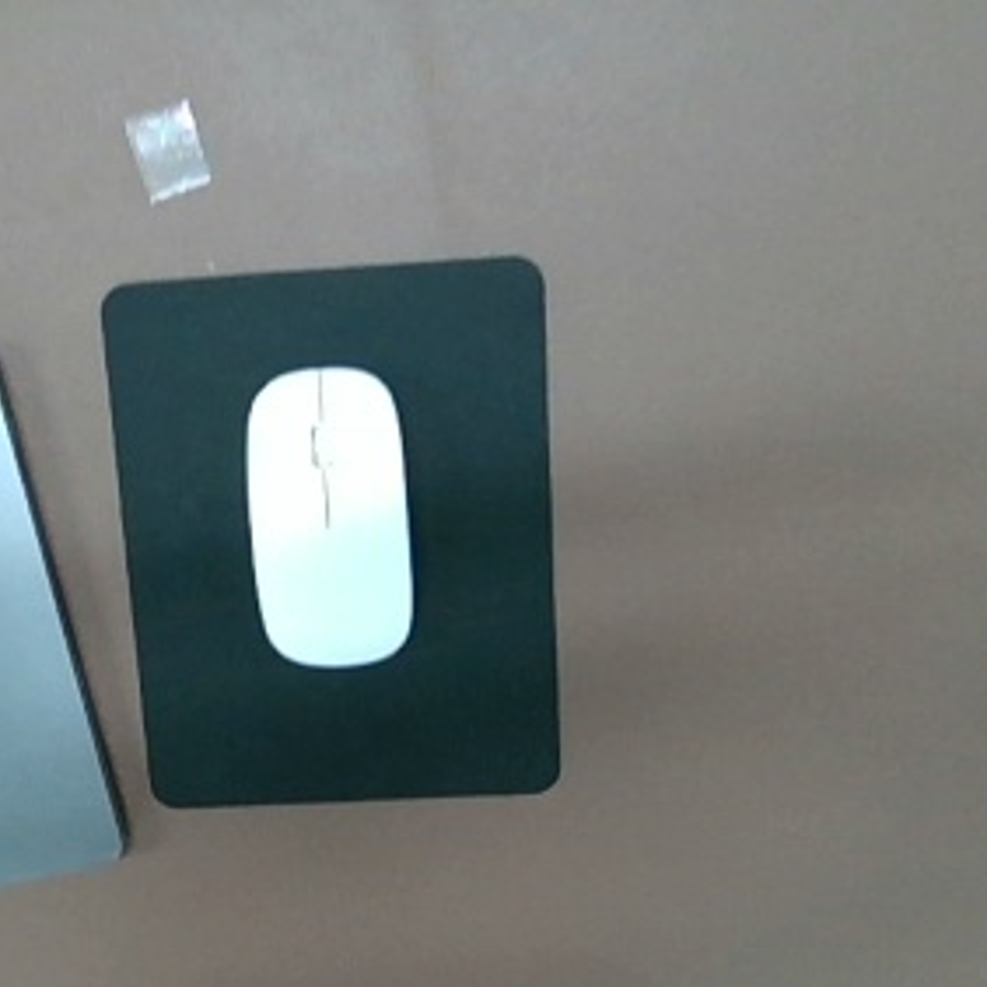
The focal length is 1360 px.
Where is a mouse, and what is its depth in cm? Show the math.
Location: (330, 519)
Edges: (320, 368), (336, 665)
Apparent size = √((336 − 320)² + (665 − 368)²) = 297 px
Real size ≈ 11.5 cm
Depth = focal length × real size / apparent size = 1360 × 11.5 / 297 = 52.7 cm
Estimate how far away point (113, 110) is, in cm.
49.1
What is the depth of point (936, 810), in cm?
53.3
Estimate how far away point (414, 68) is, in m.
0.48
